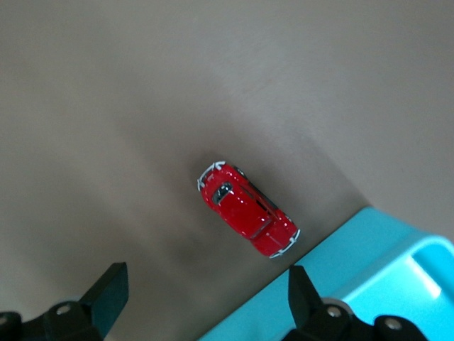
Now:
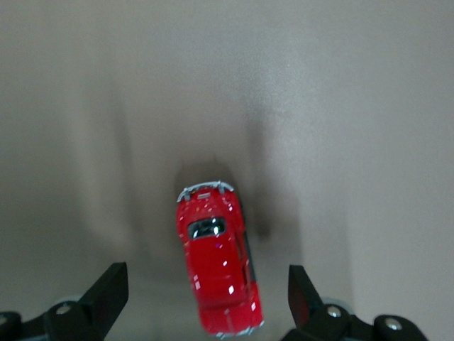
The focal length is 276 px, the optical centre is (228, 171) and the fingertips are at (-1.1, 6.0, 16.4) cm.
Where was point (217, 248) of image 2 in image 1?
[236, 200]
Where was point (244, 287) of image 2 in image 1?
[267, 212]
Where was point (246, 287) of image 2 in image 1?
[267, 211]
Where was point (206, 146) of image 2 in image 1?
[194, 148]
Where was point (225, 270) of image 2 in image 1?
[249, 210]
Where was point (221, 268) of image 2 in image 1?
[246, 210]
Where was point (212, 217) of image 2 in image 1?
[221, 185]
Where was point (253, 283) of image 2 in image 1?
[276, 209]
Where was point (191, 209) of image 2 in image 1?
[208, 188]
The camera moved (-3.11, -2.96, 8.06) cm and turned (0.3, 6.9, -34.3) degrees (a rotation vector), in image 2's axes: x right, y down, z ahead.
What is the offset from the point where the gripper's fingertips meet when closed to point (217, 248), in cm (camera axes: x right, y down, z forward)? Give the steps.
In image 1: (236, 200)
Lens distortion: small
Without the rotation = (236, 200) rotated by (-0.3, -6.9, 34.3) degrees = (186, 191)
Parallax in y = 191 - 248 = -57 px
Pixels from centre = 191 - 171 = 20 px
Depth = (focal length · move down - pixels from centre · move ahead) / parallax = (276 · (-2.96) - 20 · 8.06) / (-57) = (-816.96 - 161.2) / (-57) = -978.16 / (-57) = 17.2 cm
Right of the camera = (x - centre x) · depth / focal length = (217 - 228) · 17.2 / 276 = -0.7 cm
Down from the camera = (y - centre y) · depth / focal length = (248 - 171) · 17.2 / 276 = 4.8 cm
Offset = (right, down, depth) - fingertips = (-0.7, 4.8, 17.2) - (-1.1, 6.0, 16.4) = (0.4, -1.2, 0.8) cm
If I closed now, would that point be between the fingertips? maybe
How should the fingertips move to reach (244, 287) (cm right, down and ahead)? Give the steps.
In image 1: (267, 212)
Lens distortion: small
Without the rotation = (267, 212) rotated by (-0.3, -6.9, 34.3) degrees = (205, 218)
Parallax in y = 218 - 287 = -69 px
Pixels from centre = 218 - 171 = 47 px
Depth = (focal length · move down - pixels from centre · move ahead) / parallax = (276 · (-2.96) - 47 · 8.06) / (-69) = (-816.96 - 378.82) / (-69) = -1195.78 / (-69) = 17.3 cm
Right of the camera = (x - centre x) · depth / focal length = (244 - 228) · 17.3 / 276 = 1.0 cm
Down from the camera = (y - centre y) · depth / focal length = (287 - 171) · 17.3 / 276 = 7.3 cm
Offset = (right, down, depth) - fingertips = (1.0, 7.3, 17.3) - (-1.1, 6.0, 16.4) = (2.1, 1.3, 0.9) cm
If I closed now, would that point be between the fingertips? maybe
